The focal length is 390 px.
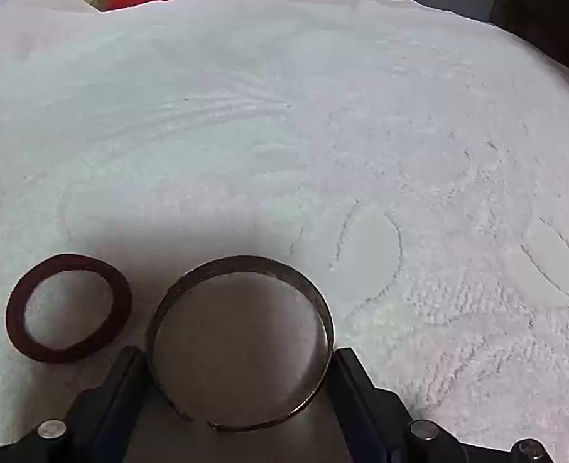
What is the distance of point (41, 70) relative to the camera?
31.0 cm

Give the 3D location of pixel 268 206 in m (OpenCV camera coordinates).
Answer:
(-0.007, -0.011, 0.171)

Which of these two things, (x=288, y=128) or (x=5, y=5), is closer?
(x=288, y=128)

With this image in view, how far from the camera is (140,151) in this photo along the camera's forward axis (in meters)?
0.197

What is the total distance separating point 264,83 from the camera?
0.817ft

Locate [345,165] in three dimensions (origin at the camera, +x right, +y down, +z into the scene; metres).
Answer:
(0.031, -0.033, 0.192)

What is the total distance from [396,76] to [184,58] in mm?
169

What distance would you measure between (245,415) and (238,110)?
175 millimetres

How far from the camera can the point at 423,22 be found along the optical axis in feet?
1.249

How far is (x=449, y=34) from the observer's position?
0.357m

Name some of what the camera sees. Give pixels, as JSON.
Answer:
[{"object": "metal bangle", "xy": [241, 342]}]

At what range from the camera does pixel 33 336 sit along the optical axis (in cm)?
12.2

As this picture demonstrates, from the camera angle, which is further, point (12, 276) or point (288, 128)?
point (288, 128)

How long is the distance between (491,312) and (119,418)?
0.455 ft

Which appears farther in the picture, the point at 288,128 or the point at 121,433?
the point at 288,128

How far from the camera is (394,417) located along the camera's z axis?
0.082 meters

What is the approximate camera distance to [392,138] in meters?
0.211

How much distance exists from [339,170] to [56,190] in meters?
0.147
